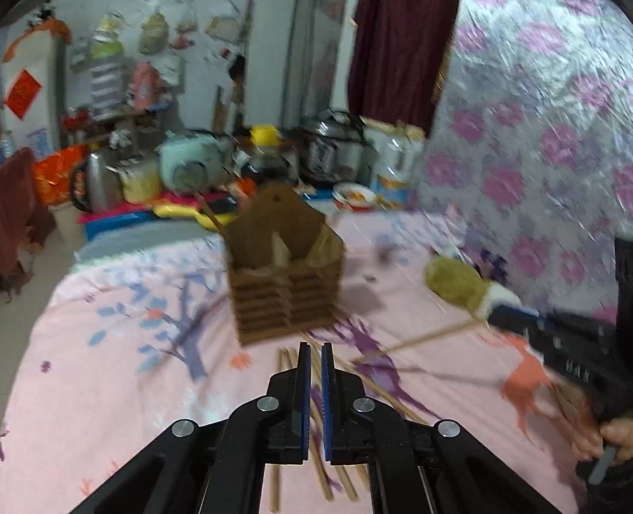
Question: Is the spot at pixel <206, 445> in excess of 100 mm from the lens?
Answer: no

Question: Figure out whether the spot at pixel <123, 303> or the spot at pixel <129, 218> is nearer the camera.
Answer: the spot at pixel <123, 303>

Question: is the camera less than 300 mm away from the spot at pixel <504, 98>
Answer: no

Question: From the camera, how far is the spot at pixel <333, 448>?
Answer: 62 mm

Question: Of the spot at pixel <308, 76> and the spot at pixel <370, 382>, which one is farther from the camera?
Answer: the spot at pixel <308, 76>

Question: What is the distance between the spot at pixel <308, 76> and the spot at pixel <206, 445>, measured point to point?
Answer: 2404 mm

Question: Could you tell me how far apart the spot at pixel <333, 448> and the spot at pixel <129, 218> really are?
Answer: 927 mm

